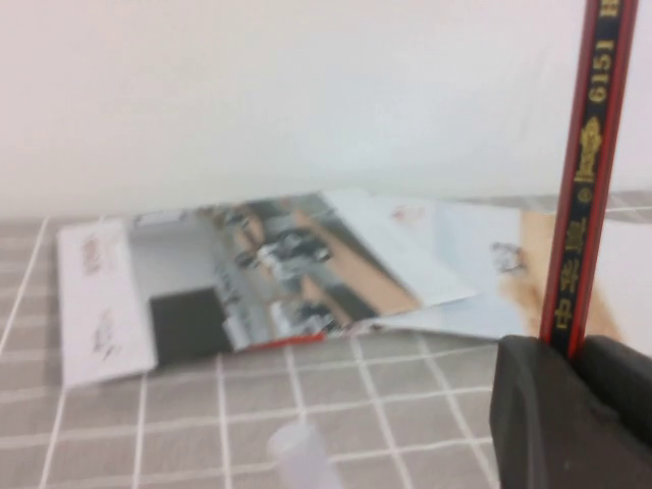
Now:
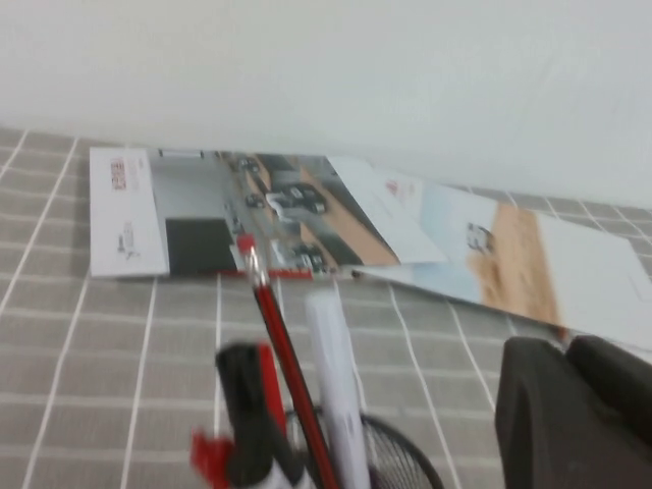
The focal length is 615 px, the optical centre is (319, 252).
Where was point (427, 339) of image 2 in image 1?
[472, 394]
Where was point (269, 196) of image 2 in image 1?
[263, 249]
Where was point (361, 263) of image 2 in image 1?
[379, 314]
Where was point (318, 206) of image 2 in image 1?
[320, 252]
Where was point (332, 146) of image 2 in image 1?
[327, 180]
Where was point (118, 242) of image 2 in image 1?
[95, 338]
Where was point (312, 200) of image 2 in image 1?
[312, 246]
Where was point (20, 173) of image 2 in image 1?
out of view
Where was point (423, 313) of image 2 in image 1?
[461, 361]
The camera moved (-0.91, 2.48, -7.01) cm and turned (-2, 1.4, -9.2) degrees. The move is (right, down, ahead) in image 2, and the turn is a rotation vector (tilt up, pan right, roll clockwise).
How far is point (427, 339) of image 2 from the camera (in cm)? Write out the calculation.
Same point in image 1: (472, 394)
Lens distortion: small
Without the rotation = (472, 394) rotated by (2, -1.4, 9.2) degrees = (432, 392)
Parallax in y = 392 - 339 = 53 px
Pixels from centre = 392 - 252 = 140 px
Depth = (focal length * move down - pixels from centre * move ahead) / parallax = (615 * 2.48 - 140 * (-7.01)) / 53 = (1525.2 - (-981.4)) / 53 = 2506.6 / 53 = 47.3 cm
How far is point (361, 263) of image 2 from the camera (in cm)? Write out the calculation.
Same point in image 1: (379, 314)
Lens distortion: small
Without the rotation = (379, 314) rotated by (2, -1.4, 9.2) degrees = (355, 300)
Parallax in y = 300 - 263 = 37 px
Pixels from centre = 300 - 252 = 48 px
Depth = (focal length * move down - pixels from centre * move ahead) / parallax = (615 * 2.48 - 48 * (-7.01)) / 37 = (1525.2 - (-336.48)) / 37 = 1861.68 / 37 = 50.3 cm
